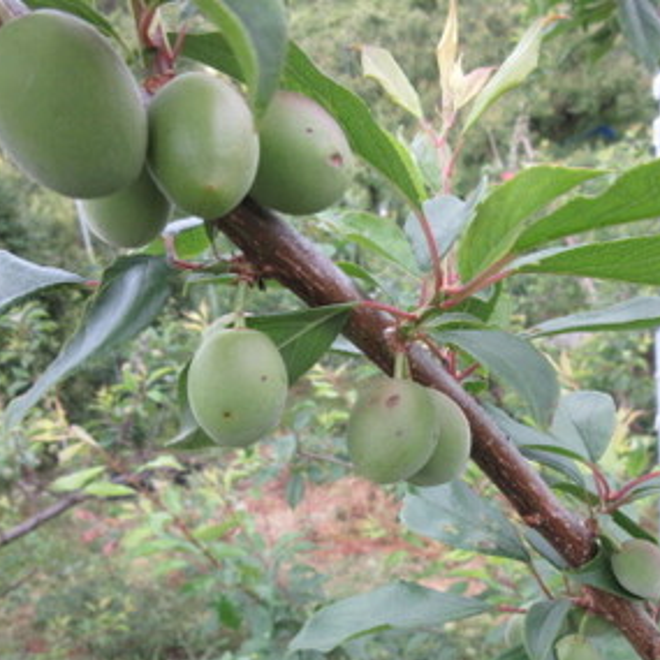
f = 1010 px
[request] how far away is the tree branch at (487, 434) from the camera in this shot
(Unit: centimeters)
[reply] 28.5
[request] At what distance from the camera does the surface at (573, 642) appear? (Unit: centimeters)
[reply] 36.2
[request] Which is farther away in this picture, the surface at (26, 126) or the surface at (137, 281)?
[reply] surface at (137, 281)
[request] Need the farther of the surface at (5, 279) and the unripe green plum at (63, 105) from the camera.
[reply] surface at (5, 279)
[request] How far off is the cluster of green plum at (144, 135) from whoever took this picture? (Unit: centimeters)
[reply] 21.0
